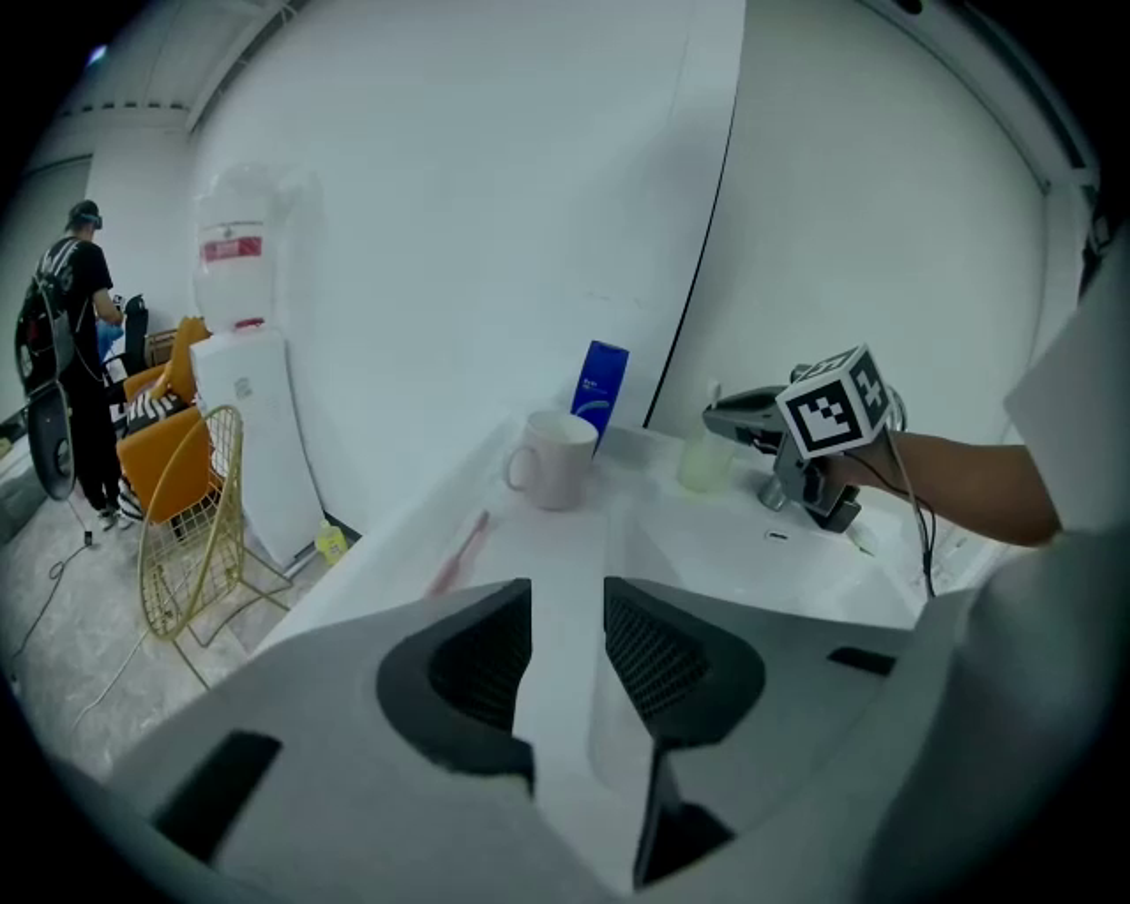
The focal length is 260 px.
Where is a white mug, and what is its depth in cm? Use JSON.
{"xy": [551, 461], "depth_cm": 26.7}
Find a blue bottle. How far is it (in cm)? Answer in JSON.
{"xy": [599, 387], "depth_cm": 33.6}
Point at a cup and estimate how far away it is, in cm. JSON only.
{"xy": [703, 461], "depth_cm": 35.6}
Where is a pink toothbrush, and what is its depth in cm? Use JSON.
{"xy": [456, 549], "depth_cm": 22.1}
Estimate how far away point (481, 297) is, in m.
0.420
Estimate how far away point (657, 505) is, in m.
0.372
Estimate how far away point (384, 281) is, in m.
0.441
